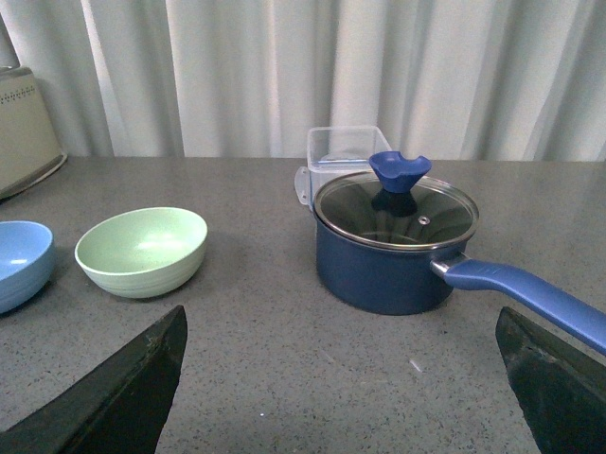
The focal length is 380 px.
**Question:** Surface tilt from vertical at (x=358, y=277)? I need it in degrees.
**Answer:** 4

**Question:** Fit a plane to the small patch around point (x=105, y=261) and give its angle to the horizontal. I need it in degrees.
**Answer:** 62

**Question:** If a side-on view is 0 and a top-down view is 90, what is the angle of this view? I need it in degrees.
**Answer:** 30

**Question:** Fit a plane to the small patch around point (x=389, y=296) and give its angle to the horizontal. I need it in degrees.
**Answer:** 84

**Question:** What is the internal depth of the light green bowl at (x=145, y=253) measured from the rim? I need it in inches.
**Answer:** 2.0

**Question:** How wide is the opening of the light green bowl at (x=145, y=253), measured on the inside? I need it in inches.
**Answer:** 5.1

